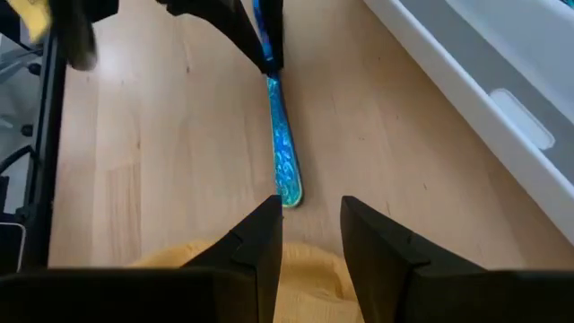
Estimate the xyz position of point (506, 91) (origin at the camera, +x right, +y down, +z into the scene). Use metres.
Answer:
(0.130, -0.042, 0.170)

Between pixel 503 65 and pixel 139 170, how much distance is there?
27.0 centimetres

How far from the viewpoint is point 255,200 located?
202mm

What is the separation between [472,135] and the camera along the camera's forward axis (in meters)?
0.174

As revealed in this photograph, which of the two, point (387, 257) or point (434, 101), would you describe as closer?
point (387, 257)

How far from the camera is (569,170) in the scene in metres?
0.150

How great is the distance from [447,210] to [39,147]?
1.142 feet

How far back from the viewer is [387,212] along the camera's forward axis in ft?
0.579

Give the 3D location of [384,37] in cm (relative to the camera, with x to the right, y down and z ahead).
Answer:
(7.0, -9.0, 20.7)

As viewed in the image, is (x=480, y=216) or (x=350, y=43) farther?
(x=350, y=43)

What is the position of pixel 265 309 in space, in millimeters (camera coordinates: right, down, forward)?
(-5, 35, 69)

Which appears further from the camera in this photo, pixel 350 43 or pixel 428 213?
pixel 350 43

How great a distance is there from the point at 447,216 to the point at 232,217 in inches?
5.37

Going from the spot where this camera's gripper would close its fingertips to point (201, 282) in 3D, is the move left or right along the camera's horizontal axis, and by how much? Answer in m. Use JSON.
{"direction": "left", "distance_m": 0.020}

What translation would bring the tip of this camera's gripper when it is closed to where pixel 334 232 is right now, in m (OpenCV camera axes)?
(0.019, 0.026, 0.072)

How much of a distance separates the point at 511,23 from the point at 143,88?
0.278 m

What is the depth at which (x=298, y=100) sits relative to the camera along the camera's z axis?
0.214 metres

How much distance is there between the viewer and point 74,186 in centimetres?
25.4

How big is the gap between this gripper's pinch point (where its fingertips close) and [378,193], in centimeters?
8.5

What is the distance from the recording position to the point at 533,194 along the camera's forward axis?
15.3 centimetres

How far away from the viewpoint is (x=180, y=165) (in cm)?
22.8

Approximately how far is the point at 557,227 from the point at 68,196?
351 millimetres

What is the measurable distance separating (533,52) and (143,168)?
276 mm

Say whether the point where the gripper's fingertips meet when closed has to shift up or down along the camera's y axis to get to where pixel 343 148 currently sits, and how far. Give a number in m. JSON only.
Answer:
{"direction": "up", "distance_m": 0.028}

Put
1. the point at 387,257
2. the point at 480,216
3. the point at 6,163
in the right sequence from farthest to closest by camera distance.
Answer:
the point at 6,163
the point at 480,216
the point at 387,257

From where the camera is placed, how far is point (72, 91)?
0.289 metres

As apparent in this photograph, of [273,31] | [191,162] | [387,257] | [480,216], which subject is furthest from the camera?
[191,162]
